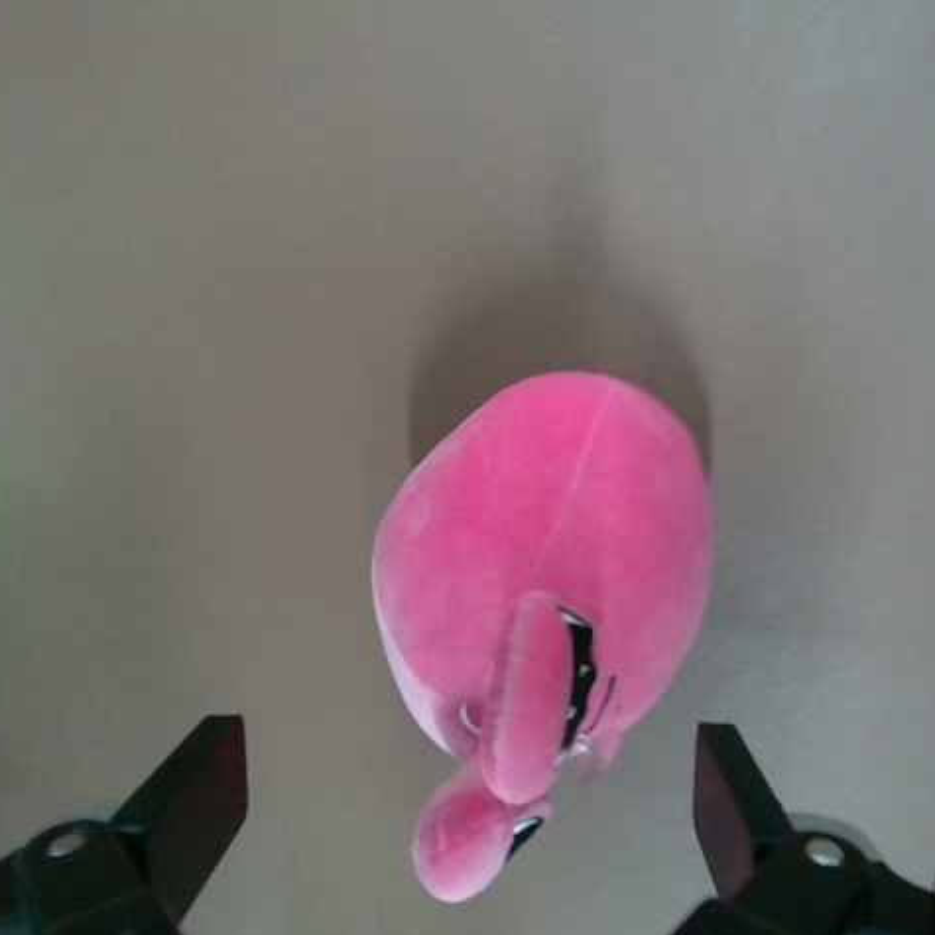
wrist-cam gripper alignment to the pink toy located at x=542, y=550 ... Right by 0.018 m, then up by 0.028 m.
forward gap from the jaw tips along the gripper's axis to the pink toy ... 0.108 m.
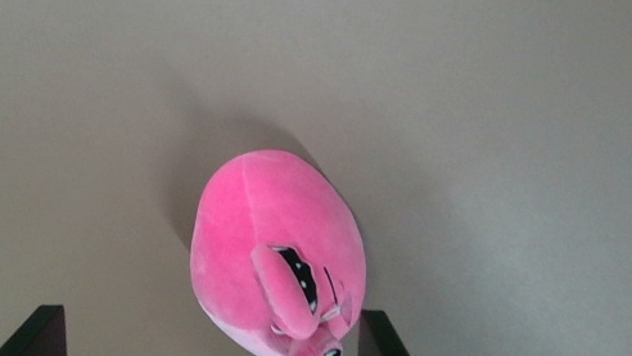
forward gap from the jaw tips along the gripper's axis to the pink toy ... 0.153 m.
